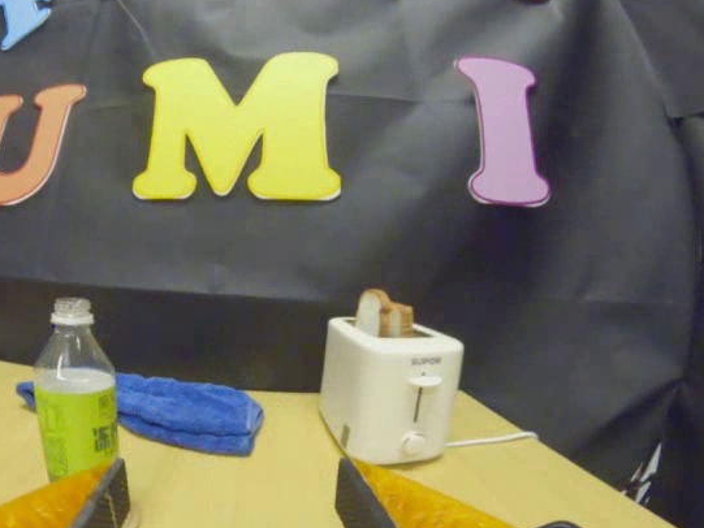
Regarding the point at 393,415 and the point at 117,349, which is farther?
the point at 117,349

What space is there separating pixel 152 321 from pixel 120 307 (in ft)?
0.21

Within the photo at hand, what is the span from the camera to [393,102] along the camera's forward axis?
64.5cm

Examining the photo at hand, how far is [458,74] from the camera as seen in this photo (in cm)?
65.0

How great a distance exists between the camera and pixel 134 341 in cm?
60.4

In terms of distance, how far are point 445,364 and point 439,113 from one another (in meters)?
0.46

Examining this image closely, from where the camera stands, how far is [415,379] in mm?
413

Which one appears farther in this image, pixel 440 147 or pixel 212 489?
pixel 440 147

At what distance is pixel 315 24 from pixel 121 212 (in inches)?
20.97

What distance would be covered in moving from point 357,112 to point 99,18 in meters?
0.62

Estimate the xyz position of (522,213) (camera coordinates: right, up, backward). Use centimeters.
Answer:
(29.0, 9.4, -65.0)

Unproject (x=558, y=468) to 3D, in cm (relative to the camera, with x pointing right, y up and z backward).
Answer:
(27.6, -26.7, -40.4)

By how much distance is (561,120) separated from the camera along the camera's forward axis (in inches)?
25.79

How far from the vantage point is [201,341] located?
61.8 centimetres

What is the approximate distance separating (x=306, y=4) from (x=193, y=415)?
82.3cm

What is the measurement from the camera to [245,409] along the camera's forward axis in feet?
1.60

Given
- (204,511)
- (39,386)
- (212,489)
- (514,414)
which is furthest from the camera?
(514,414)

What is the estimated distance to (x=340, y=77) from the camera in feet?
2.12

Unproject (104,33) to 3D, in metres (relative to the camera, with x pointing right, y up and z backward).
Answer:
(-0.467, 0.569, -0.625)

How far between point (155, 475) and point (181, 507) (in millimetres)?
66

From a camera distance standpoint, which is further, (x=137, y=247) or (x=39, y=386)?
(x=137, y=247)

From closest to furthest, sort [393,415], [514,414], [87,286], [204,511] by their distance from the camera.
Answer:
[204,511] < [393,415] < [87,286] < [514,414]

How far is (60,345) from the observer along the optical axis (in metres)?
0.21
